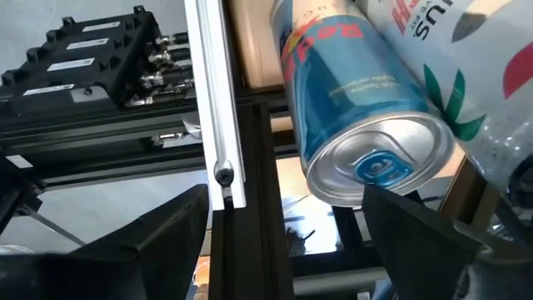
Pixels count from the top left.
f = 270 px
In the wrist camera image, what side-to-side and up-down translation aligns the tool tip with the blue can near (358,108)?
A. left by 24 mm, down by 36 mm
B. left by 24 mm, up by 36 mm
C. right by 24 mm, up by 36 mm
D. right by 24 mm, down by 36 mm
C

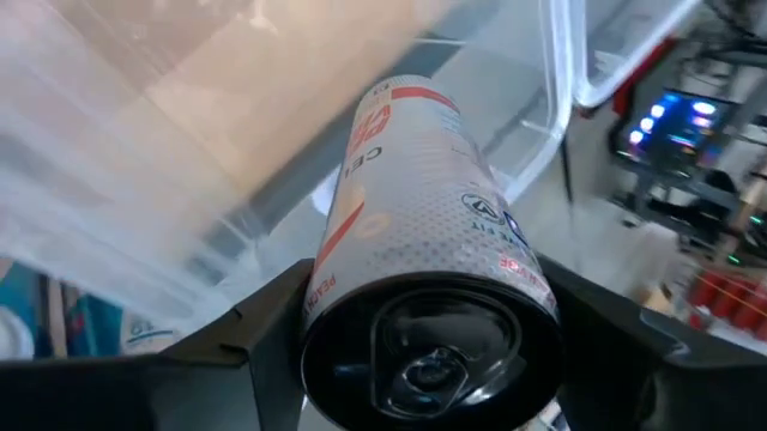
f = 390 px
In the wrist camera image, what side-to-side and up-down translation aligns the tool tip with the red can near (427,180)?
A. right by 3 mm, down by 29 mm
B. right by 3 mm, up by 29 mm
B

